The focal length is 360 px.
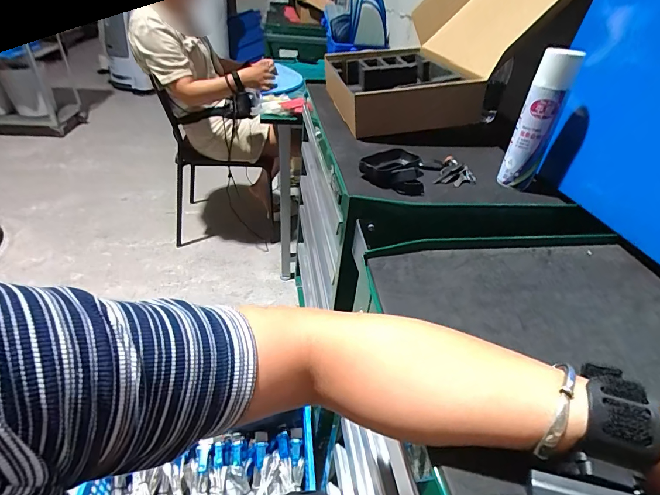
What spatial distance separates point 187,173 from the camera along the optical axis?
1.88 metres

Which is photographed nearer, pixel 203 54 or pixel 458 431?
pixel 458 431

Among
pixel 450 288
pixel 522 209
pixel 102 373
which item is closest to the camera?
pixel 102 373

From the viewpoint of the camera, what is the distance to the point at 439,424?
8.79 inches

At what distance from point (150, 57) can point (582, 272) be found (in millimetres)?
1722

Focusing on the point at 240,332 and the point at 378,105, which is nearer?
the point at 240,332

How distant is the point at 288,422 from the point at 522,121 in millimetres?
913

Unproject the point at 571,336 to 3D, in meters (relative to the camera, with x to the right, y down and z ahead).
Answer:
(0.229, 0.084, 0.344)

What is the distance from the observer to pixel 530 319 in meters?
0.35

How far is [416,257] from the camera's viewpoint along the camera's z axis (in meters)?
0.41

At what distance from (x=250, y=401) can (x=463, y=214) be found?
16.37 inches

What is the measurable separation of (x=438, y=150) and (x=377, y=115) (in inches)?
5.45

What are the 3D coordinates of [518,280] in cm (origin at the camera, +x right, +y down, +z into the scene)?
(20.5, 3.6, 39.4)

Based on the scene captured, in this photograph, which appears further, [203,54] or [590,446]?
[203,54]

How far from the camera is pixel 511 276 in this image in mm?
400

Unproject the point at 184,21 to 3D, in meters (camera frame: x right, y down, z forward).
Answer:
(-0.692, -1.076, 1.727)

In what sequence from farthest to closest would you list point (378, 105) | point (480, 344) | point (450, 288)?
point (378, 105) > point (450, 288) > point (480, 344)

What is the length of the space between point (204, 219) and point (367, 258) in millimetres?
1983

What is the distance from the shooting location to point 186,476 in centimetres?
86.2

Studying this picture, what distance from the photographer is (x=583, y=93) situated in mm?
525

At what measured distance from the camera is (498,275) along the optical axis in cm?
40.0

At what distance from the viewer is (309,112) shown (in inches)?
47.21

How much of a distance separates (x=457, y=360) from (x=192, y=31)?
6.687ft
